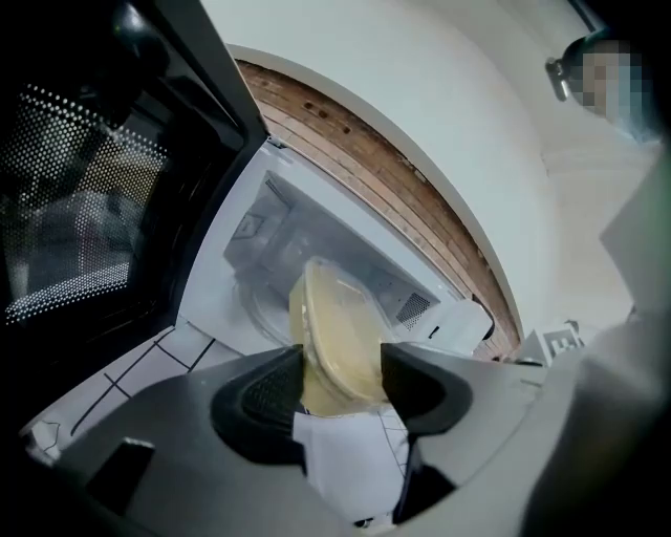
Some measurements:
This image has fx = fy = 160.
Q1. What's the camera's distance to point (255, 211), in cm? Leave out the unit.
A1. 25.0

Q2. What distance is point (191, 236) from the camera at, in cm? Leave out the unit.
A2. 10.9

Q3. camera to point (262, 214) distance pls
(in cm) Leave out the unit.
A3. 29.3

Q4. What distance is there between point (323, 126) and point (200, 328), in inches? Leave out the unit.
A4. 29.4

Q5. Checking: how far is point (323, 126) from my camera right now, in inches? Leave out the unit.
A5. 20.1

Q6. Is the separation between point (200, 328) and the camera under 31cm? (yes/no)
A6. yes

